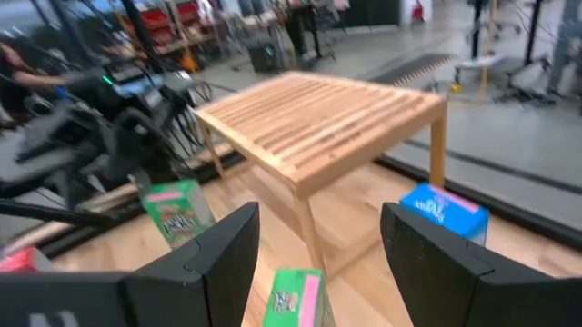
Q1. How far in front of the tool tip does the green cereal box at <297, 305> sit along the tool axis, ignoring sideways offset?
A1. Something like 87 mm.

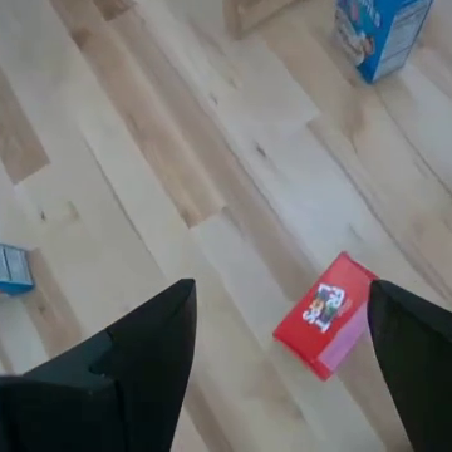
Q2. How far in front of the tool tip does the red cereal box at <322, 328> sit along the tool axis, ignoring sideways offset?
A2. Something like 118 mm.

